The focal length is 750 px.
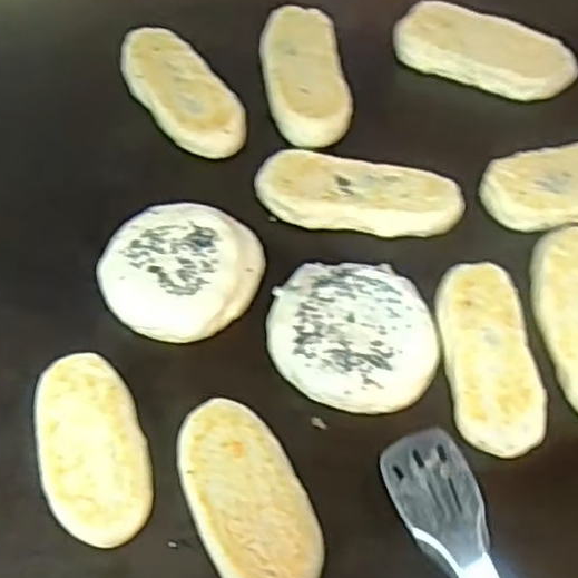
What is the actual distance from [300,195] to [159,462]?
249 millimetres

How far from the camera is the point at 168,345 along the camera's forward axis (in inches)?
22.32

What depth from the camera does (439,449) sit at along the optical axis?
1.356 ft

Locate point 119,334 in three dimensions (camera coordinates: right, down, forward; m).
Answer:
(-0.131, 0.036, 0.569)

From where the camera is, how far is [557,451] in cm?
53.9

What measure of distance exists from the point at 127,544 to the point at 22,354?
174 mm

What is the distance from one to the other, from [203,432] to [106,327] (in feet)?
0.408

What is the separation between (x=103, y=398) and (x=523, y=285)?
34.1 cm

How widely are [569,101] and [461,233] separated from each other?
192 mm

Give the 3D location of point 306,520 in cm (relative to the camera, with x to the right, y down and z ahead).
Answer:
(1.1, 15.2, 47.8)

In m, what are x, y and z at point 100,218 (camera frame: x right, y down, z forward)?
(-0.155, -0.055, 0.616)

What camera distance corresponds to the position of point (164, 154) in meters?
0.663

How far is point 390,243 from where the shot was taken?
25.29 inches

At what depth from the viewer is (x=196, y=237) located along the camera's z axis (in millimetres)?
598

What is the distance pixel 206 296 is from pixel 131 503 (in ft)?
0.560

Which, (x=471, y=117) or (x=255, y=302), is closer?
(x=255, y=302)

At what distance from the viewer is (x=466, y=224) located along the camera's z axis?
65.9 centimetres

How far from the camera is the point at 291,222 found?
24.78 inches

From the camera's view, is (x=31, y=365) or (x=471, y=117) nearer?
(x=31, y=365)

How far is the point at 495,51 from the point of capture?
2.432 ft
